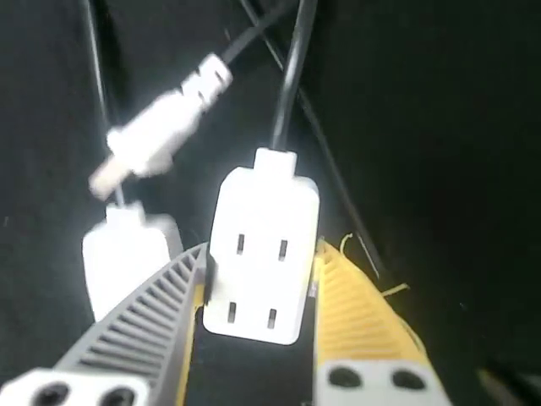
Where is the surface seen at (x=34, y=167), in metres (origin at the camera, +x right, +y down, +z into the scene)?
(-0.077, -0.010, 0.131)

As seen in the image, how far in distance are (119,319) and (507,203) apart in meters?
0.123

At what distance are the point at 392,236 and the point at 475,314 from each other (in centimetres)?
4.5

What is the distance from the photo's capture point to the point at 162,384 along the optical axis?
75mm

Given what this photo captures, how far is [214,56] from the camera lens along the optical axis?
113 millimetres

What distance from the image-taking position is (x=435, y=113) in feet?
0.389

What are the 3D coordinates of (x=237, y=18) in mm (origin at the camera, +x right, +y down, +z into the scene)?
(-6, -51, 110)

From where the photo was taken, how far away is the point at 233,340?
0.150 metres

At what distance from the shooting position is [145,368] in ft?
0.258

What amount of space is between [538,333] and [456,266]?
44 mm

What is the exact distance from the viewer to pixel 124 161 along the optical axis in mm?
114

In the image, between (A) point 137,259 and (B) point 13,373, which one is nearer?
(A) point 137,259

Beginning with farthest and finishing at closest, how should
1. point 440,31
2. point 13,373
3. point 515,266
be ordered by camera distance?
point 13,373 > point 515,266 > point 440,31

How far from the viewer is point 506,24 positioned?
0.108 m

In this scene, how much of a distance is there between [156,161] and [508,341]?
0.143m

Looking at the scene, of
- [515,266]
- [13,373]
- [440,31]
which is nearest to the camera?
[440,31]

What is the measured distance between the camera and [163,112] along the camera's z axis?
11.1 cm

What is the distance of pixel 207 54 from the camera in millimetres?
115

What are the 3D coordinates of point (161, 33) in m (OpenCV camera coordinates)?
(-0.029, -0.048, 0.112)

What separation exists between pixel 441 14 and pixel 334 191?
0.059 m

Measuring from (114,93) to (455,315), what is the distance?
14.1cm

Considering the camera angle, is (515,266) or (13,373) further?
(13,373)
